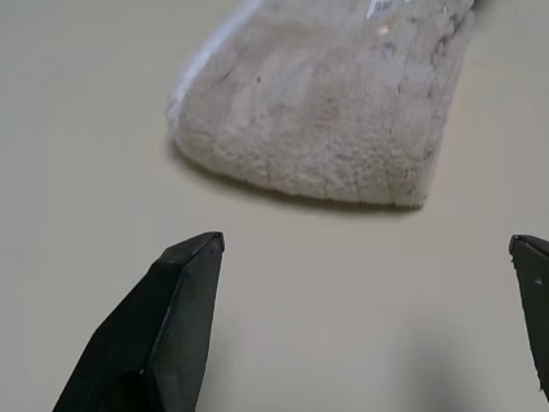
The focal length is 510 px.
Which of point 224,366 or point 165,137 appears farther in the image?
point 165,137

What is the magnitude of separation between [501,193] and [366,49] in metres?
0.09

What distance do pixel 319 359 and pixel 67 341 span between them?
94mm

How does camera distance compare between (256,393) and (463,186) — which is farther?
(463,186)

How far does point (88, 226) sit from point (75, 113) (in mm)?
90

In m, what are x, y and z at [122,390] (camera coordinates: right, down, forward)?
(-0.021, 0.026, 0.074)

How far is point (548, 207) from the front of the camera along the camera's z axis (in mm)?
213

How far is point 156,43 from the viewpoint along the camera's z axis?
0.34 meters

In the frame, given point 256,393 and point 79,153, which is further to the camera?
point 79,153

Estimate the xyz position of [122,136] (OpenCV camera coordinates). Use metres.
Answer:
(-0.080, -0.037, 0.275)

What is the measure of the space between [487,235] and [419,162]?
4.3 cm

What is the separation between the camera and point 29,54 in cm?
34.2

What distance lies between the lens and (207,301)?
110mm

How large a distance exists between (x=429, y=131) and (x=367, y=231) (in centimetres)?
5.0

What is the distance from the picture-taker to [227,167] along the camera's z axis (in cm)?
22.8

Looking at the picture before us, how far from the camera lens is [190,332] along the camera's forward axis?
0.314ft

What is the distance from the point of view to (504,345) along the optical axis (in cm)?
17.5

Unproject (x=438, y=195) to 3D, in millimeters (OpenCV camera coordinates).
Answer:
(74, -4, 225)

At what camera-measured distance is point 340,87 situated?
0.727 feet

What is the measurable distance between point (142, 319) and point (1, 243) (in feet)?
0.59

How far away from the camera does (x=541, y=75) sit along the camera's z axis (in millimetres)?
276
